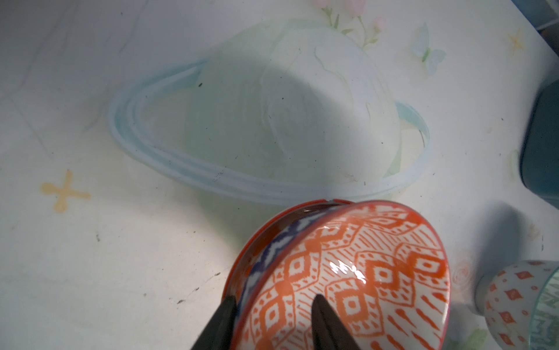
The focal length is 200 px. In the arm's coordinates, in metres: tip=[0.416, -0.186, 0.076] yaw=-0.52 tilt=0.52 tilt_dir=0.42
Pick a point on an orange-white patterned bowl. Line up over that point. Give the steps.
Orange-white patterned bowl: pixel (367, 257)
Spot straight below the gripper: (247, 250)
Gap right in the picture ≈ 0.067 m
Gap up in the picture ≈ 0.006 m, ignoring height (the point only appears below the landing spot because of the viewpoint)
Picture right, in the arm's axes = (cos(yaw), sin(yaw)) = (cos(-0.52), sin(-0.52)) = (0.868, -0.497)
Picture up, in the arm's axes = (-sin(yaw), cos(yaw)) = (0.497, 0.868)
Move = gap right × picture right + gap up × picture up = 0.067 × (0.868, -0.497) + 0.006 × (0.497, 0.868) = (0.061, -0.028) m
New position = tip + move = (0.416, -0.186) + (0.061, -0.028) = (0.477, -0.214) m
Distance to move = √(0.061² + (-0.028)²) = 0.067 m
Already lined up (within 0.02 m)? 0.067 ≥ 0.02, so no
